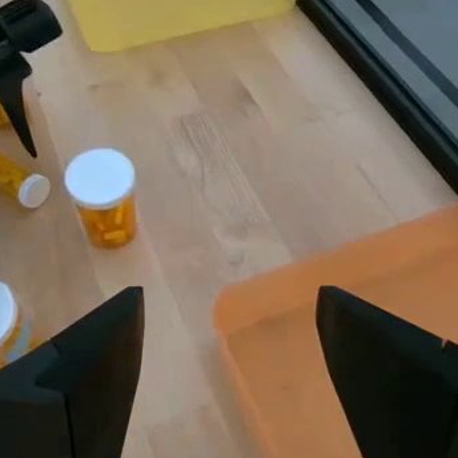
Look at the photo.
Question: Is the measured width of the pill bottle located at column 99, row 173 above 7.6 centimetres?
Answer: no

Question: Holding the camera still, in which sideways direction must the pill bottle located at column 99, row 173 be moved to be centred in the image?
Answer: right

